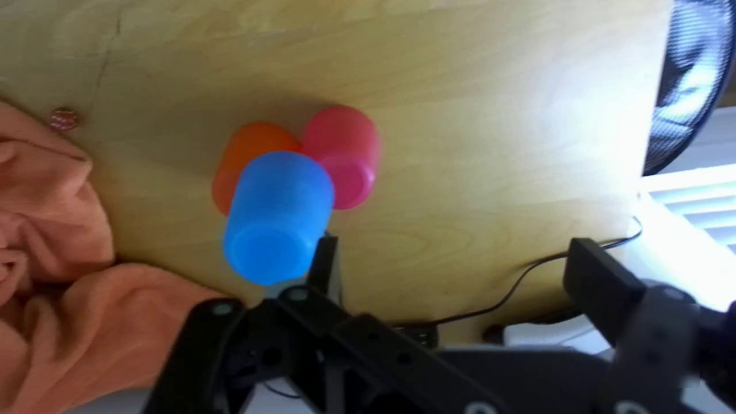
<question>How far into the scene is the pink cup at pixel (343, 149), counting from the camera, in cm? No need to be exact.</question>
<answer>33 cm</answer>
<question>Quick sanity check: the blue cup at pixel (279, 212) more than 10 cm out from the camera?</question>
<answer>yes</answer>
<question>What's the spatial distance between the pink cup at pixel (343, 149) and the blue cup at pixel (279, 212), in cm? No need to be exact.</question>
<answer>9 cm</answer>
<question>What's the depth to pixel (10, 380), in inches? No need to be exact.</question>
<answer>14 in</answer>
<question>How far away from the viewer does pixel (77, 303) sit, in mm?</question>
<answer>415 mm</answer>
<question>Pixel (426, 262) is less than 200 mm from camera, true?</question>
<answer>no</answer>
